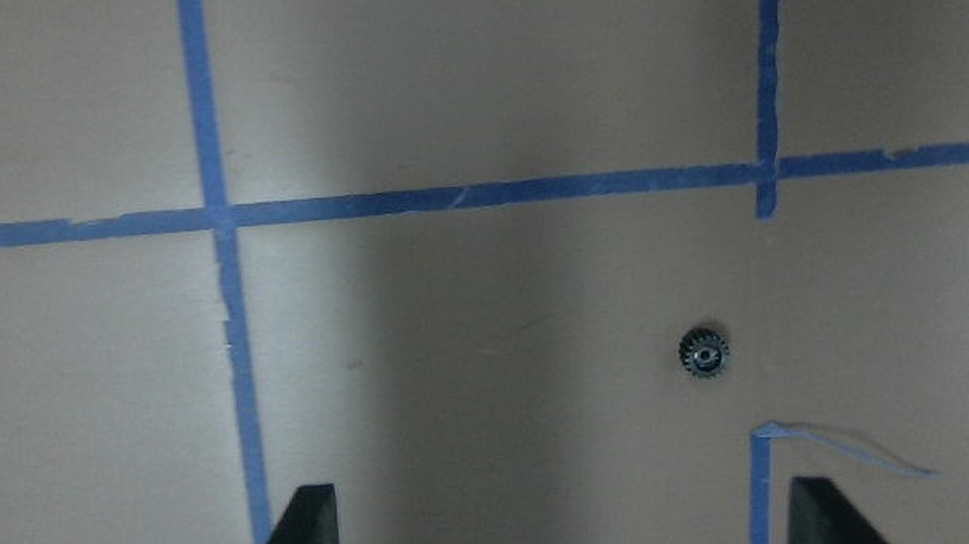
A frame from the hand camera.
Fingertips to the small black bearing gear at 704,348, what's the distance?
=> About 8.0 inches straight-line.
